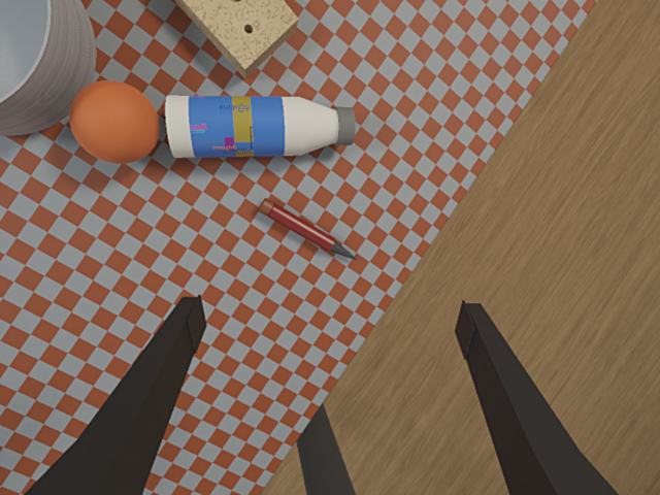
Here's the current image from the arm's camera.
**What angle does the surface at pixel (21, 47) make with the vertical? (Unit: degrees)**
Approx. 90°.

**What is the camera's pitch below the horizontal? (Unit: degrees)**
Approx. 76°.

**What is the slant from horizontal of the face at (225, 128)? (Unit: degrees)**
Approx. 11°.

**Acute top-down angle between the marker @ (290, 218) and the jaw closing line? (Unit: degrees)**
Approx. 30°.

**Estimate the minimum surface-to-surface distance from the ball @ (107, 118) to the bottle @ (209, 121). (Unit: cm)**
Approx. 0.8 centimeters.

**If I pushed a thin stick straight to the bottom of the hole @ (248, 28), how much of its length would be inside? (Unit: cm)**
Approx. 1.1 centimeters.

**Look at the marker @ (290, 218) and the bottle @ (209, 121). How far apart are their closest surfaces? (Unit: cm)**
Approx. 3.5 centimeters.

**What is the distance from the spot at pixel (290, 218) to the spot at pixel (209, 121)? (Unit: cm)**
Approx. 9.8 centimeters.

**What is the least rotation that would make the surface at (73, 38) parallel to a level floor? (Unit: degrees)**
Approx. 89°.

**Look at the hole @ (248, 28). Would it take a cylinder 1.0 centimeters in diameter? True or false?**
False.

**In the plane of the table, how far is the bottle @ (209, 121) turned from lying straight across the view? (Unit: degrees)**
Approx. 2°.

